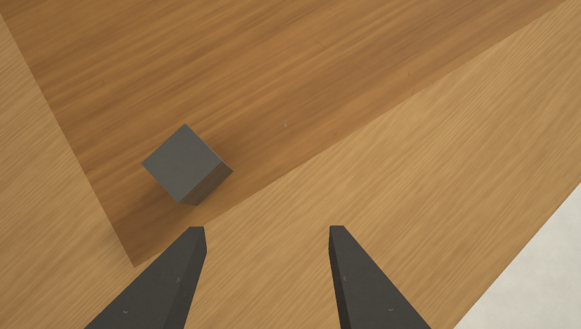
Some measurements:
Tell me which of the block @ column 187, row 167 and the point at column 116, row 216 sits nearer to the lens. block @ column 187, row 167
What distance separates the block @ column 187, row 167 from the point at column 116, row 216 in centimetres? 8.5
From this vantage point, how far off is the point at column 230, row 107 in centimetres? 26.3
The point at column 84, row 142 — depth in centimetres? 25.8
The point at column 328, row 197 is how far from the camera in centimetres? 25.1
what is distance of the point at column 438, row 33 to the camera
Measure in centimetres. 27.4
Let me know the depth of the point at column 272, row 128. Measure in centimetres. 26.0
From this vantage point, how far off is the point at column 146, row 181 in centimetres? 25.2
